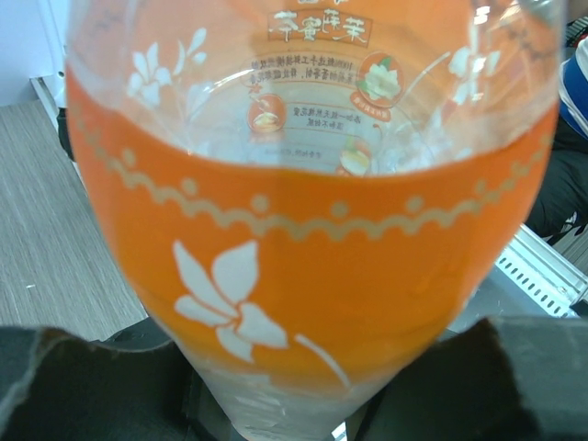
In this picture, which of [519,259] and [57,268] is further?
[519,259]

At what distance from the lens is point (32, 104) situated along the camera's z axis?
603mm

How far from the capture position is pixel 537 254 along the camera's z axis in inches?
23.13

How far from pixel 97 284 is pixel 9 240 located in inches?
5.14

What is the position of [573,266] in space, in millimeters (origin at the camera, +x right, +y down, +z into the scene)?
(457, 73, 584)

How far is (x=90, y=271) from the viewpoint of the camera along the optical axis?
17.17 inches

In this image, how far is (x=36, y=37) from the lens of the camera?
1.956 ft

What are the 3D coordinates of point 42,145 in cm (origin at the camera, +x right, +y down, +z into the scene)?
(-38.8, -11.8, 54.9)

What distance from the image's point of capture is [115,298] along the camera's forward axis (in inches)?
16.58

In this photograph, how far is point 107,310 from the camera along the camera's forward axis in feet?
1.347

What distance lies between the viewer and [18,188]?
1.616ft

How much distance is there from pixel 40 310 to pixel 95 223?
128 millimetres

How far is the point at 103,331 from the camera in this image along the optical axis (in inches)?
15.58

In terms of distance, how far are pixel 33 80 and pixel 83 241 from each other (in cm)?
37.8

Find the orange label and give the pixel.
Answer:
[303, 276]

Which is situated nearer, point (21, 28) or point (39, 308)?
point (39, 308)

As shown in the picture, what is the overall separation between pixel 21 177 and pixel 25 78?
0.237 meters
